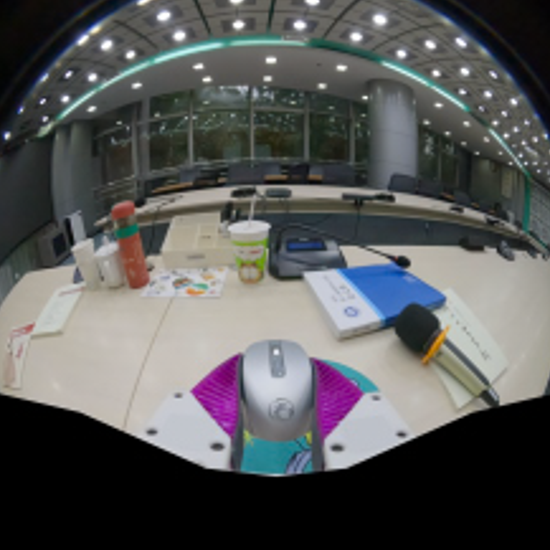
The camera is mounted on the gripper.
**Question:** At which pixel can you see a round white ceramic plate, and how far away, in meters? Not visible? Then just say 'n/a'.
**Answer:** n/a

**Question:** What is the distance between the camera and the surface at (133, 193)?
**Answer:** 4.120 m.

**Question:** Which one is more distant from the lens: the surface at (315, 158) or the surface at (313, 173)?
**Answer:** The surface at (315, 158).

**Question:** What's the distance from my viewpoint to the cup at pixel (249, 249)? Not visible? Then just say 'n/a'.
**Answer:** 0.468 m.

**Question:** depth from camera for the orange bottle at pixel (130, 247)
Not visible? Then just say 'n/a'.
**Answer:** 0.456 m.

